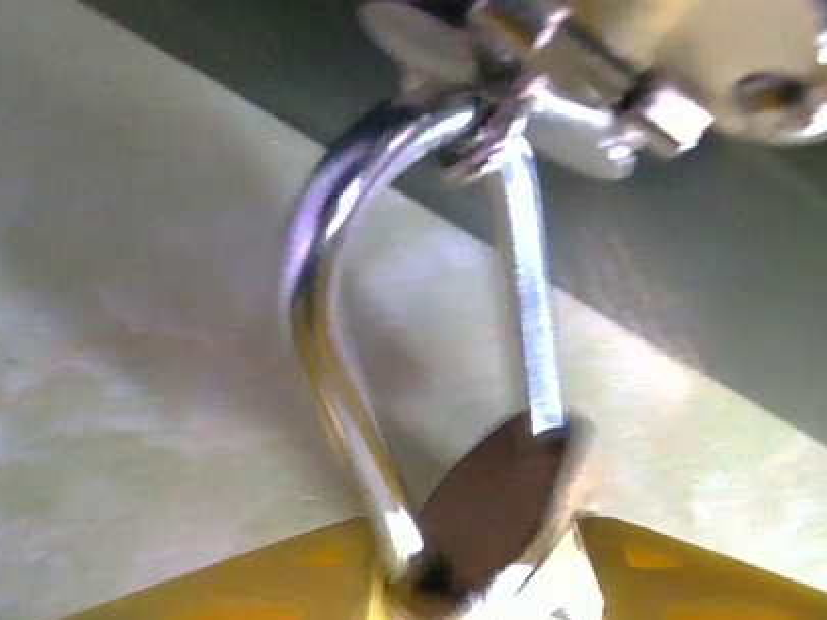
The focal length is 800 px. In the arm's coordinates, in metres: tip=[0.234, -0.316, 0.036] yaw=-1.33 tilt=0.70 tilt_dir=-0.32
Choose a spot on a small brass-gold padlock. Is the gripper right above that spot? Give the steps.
Small brass-gold padlock: at (503, 554)
Going straight down, the gripper lands at: (481, 507)
Error right in the picture ≈ -0.002 m
Error up in the picture ≈ -0.003 m
Picture right, in the arm's axes = (cos(yaw), sin(yaw)) = (cos(-1.33), sin(-1.33)) = (0.238, -0.971)
Picture up, in the arm's axes = (-sin(yaw), cos(yaw)) = (0.971, 0.238)
Move = error right × picture right + error up × picture up = -0.002 × (0.238, -0.971) + (-0.003) × (0.971, 0.238) = (-0.003, 0.001) m
New position = tip + move = (0.234, -0.316) + (-0.003, 0.001) = (0.231, -0.315) m
Distance to move = √((-0.003)² + 0.001²) = 0.003 m
Lined up (within 0.02 m)? 0.003 < 0.02, so yes
